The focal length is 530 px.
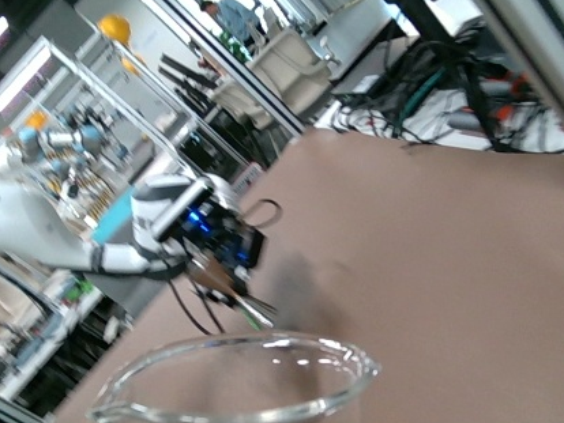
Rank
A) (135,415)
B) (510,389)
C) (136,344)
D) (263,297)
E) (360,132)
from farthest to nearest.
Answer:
(136,344) > (360,132) > (263,297) > (510,389) > (135,415)

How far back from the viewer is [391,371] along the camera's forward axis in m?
0.558

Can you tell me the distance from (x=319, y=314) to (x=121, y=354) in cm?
86.4

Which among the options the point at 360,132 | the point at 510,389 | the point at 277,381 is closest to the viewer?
the point at 277,381

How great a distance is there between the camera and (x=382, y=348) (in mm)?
597

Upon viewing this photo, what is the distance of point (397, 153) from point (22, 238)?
616mm

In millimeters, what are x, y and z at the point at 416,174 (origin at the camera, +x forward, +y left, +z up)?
(834, -213, 57)

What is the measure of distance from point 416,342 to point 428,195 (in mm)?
268

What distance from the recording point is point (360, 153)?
1.083 meters

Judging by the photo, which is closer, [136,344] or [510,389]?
[510,389]

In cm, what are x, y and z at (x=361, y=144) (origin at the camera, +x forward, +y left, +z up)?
(110.8, -16.7, 13.8)

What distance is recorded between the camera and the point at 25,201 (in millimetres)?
696

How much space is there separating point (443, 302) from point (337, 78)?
0.995 m

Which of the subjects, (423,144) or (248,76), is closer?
(423,144)

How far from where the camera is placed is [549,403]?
0.393 m

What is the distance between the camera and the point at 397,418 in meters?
0.505

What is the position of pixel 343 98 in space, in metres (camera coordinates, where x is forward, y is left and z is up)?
(1.332, -0.155, 0.279)

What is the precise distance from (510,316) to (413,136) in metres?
0.523

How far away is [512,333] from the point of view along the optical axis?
1.539ft

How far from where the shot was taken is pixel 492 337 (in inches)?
19.04

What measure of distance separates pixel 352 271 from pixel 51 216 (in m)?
0.425

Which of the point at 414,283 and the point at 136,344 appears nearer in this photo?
the point at 414,283

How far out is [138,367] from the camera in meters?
0.135
